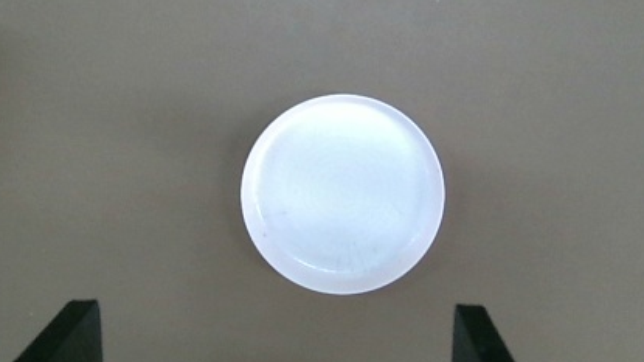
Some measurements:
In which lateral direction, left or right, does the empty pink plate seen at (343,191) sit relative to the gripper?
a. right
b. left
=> a.
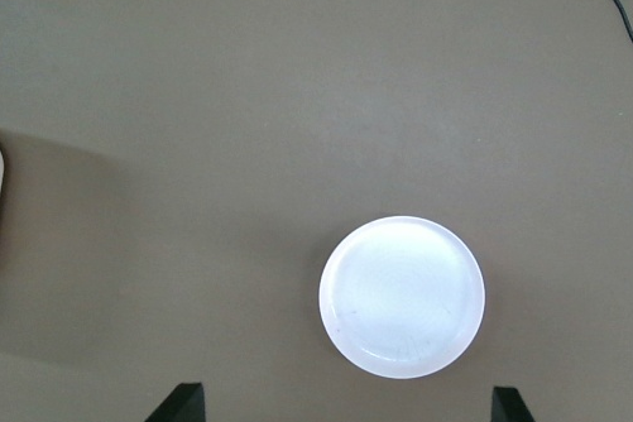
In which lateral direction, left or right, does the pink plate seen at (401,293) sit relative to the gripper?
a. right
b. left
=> a.
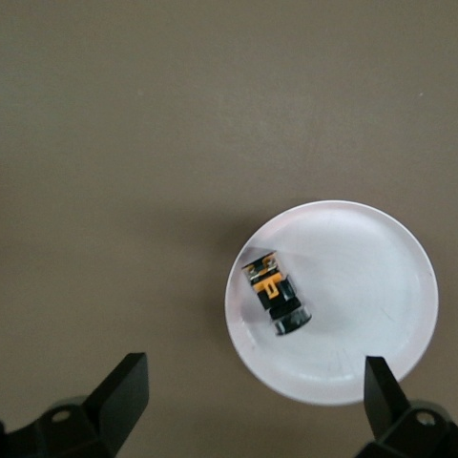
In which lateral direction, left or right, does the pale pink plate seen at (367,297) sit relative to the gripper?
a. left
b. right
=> b.
